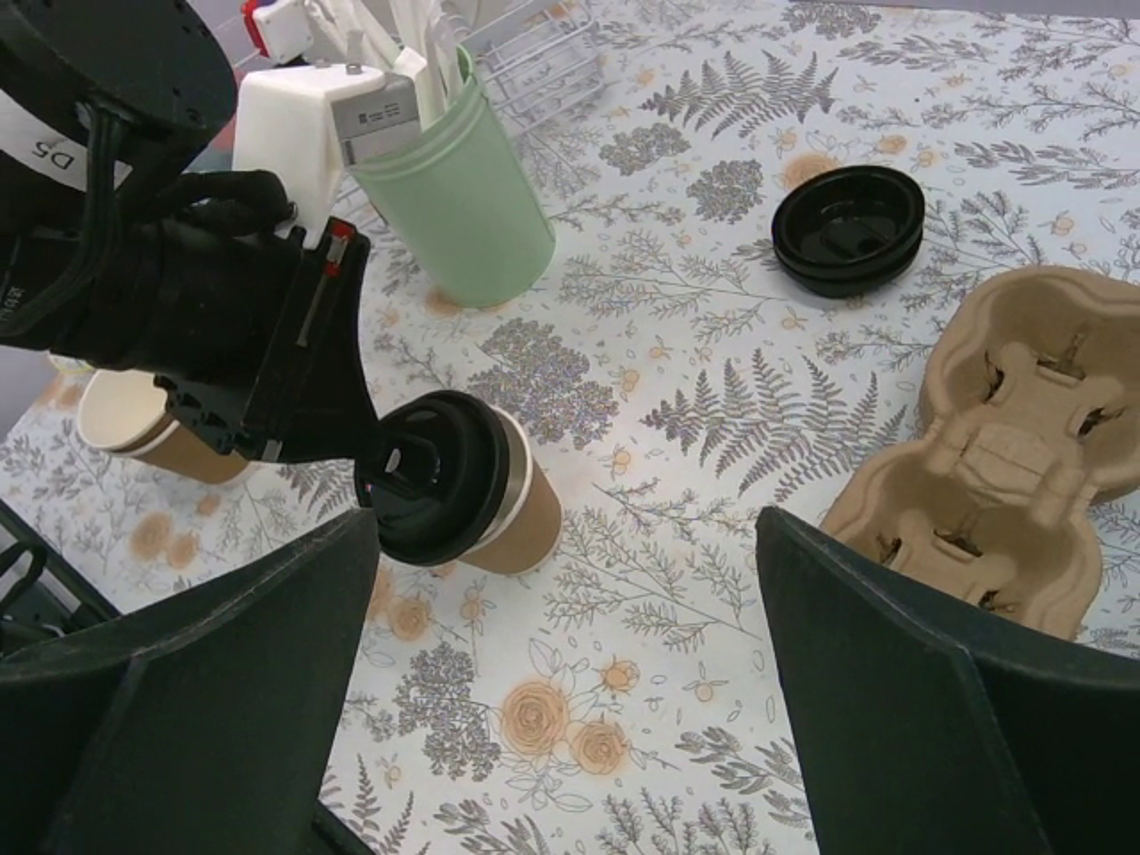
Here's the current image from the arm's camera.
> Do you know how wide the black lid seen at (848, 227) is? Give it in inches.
3.4 inches
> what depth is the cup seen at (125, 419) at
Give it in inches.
18.3 inches
